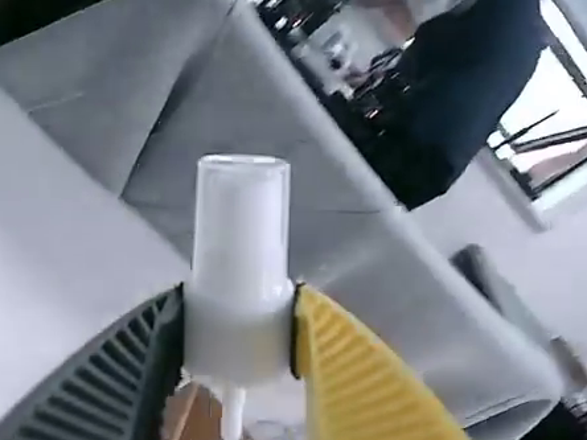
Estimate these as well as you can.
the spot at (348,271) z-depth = 0.443 meters.
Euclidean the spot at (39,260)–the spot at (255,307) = 0.311 meters.
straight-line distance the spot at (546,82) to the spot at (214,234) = 2.410 meters.
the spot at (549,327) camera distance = 2.547 meters.
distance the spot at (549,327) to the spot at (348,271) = 2.363 meters.
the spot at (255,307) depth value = 0.122 meters.
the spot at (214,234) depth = 0.121 meters.
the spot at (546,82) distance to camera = 2.272 meters.
